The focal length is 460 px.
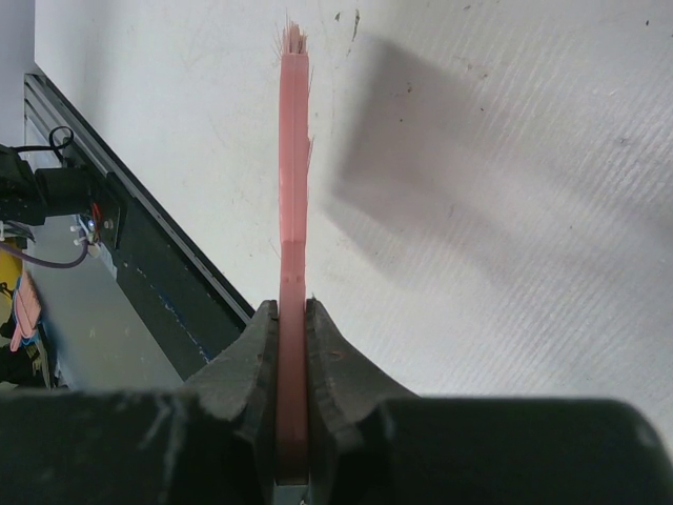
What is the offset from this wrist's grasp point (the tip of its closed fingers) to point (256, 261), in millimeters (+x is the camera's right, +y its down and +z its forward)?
(-52, -10, 225)

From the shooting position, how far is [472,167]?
9.56 inches

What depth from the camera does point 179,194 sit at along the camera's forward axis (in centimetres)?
43.8

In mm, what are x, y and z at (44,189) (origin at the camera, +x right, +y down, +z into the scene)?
(-366, -79, 530)

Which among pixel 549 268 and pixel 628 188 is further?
pixel 549 268

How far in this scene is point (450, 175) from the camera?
0.251 m

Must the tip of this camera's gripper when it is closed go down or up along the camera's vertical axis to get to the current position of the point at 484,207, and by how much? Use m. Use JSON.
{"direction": "up", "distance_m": 0.040}

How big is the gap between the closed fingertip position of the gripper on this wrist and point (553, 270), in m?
0.142

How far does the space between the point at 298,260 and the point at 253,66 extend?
241 millimetres

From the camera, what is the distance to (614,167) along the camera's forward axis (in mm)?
203

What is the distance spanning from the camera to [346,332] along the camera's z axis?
0.320 meters

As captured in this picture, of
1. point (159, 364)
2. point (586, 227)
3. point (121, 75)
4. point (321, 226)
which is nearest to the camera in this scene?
point (586, 227)

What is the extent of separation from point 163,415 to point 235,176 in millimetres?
360

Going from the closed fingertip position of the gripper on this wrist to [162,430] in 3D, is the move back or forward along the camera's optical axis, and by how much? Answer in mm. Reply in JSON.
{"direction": "back", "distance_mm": 119}

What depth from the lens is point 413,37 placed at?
0.252 m

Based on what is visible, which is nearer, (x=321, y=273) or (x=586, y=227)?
(x=586, y=227)

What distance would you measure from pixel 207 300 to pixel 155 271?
10.4 cm

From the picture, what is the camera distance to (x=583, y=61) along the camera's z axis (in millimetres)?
204

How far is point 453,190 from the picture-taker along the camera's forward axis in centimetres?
25.2

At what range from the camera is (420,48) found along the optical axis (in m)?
0.250

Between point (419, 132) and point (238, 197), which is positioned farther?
point (238, 197)

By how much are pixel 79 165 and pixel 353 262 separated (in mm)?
479

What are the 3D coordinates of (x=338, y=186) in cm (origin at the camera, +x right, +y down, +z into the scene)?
(-0.1, -4.5, 30.4)

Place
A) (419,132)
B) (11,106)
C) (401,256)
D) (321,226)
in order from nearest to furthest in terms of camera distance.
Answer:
(419,132) < (401,256) < (321,226) < (11,106)

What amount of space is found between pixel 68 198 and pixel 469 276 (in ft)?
1.714

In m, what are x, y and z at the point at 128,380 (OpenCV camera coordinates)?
(-0.293, 0.179, 0.606)
